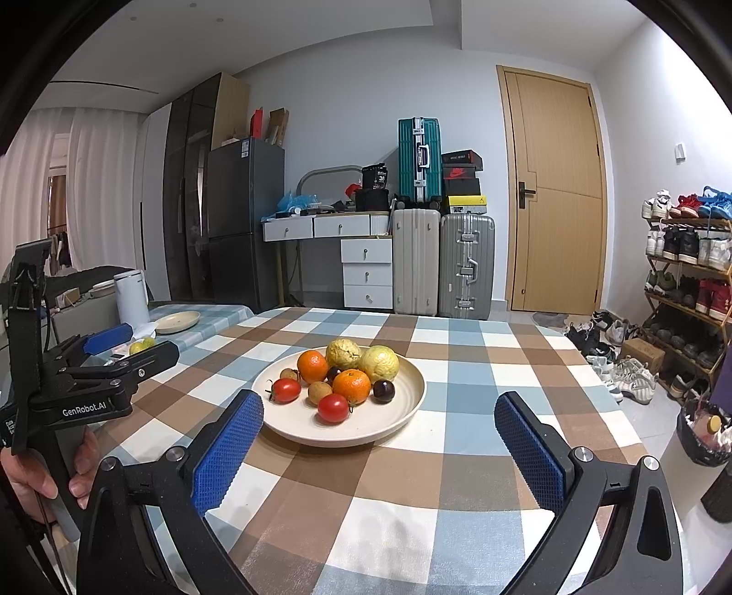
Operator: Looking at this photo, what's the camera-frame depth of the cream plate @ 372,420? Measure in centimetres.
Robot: approx. 27.8 cm
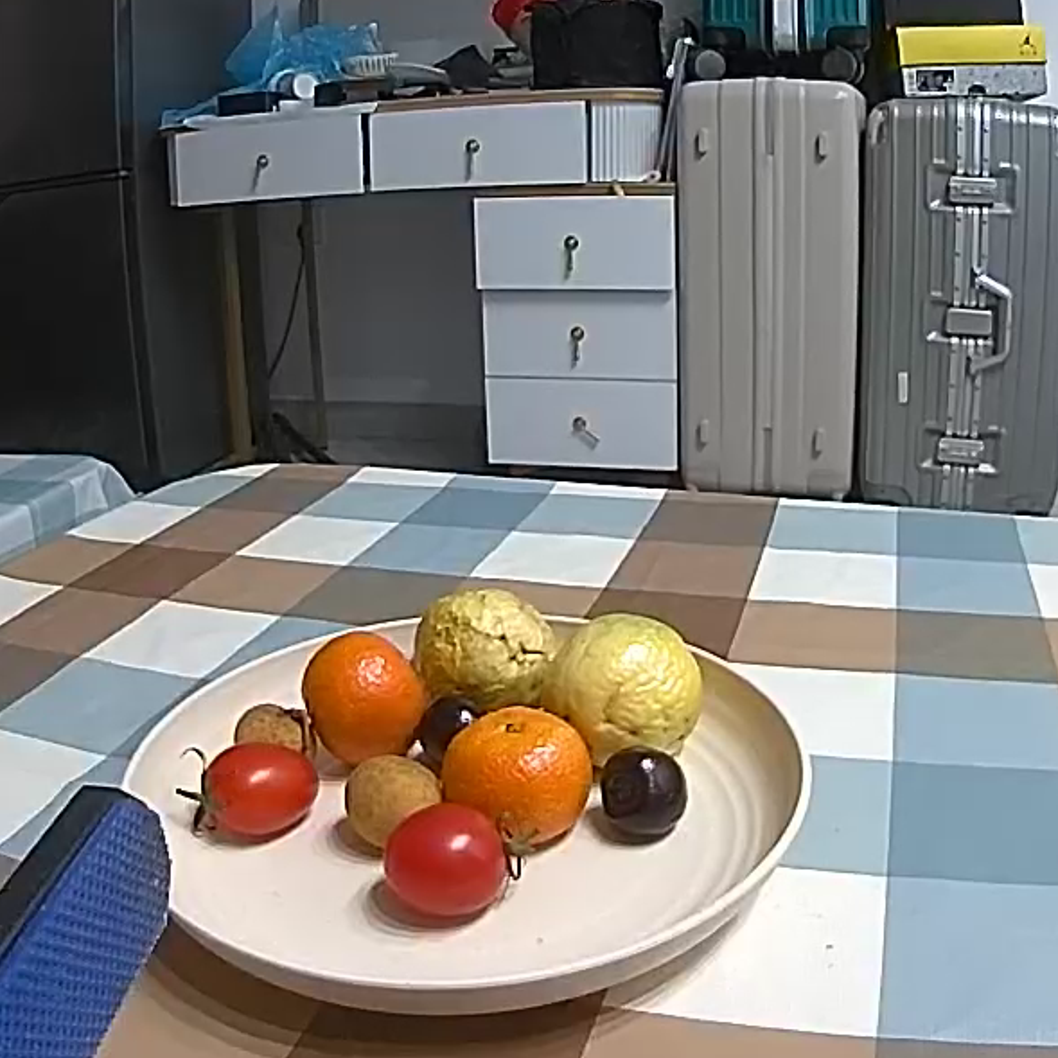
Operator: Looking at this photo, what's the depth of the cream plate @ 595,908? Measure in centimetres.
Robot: approx. 27.8 cm
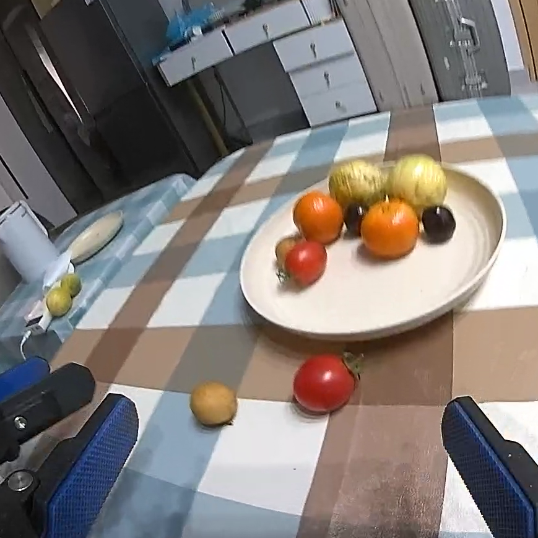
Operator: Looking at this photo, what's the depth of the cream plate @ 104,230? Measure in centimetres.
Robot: approx. 88.5 cm
